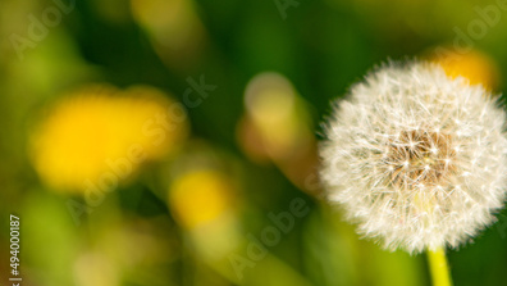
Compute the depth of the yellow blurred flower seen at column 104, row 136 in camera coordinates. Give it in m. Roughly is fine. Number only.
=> 0.27
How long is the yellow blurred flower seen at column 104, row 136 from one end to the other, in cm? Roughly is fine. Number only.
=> 5
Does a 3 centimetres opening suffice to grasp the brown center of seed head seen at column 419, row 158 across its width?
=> yes
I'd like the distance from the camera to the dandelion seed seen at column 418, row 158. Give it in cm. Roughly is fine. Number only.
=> 19
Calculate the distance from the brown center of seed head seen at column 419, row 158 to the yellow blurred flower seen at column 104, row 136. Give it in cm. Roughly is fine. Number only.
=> 12
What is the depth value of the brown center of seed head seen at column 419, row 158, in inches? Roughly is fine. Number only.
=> 7
